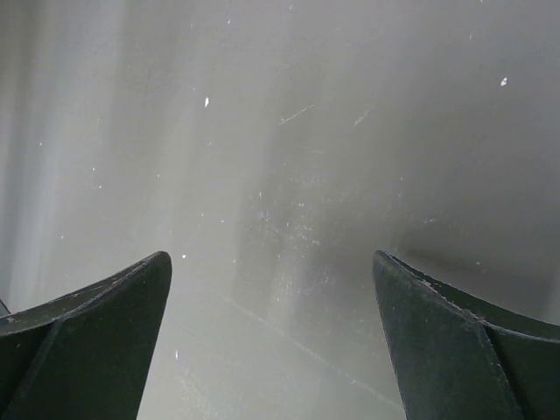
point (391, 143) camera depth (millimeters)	157
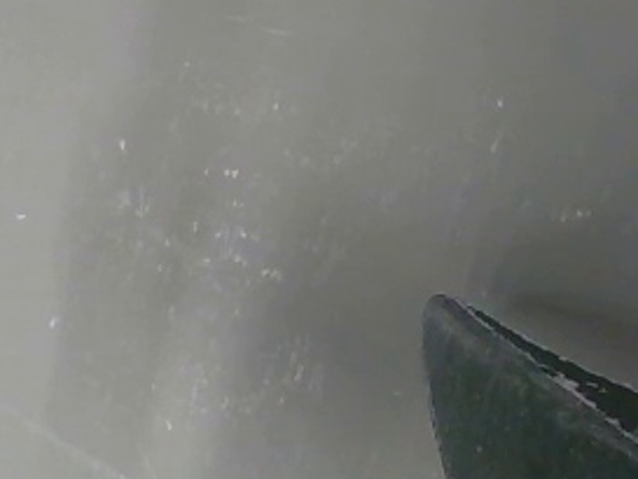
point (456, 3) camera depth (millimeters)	162
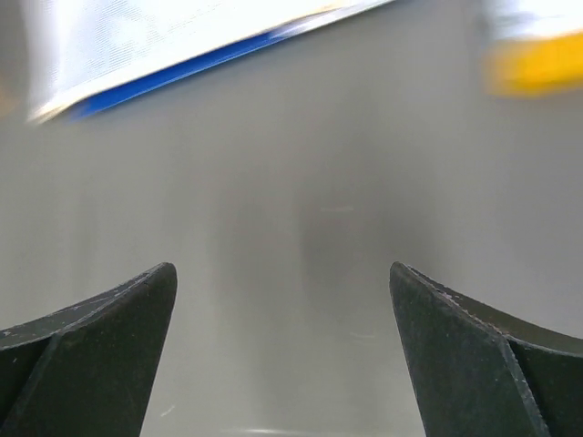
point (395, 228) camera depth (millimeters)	226
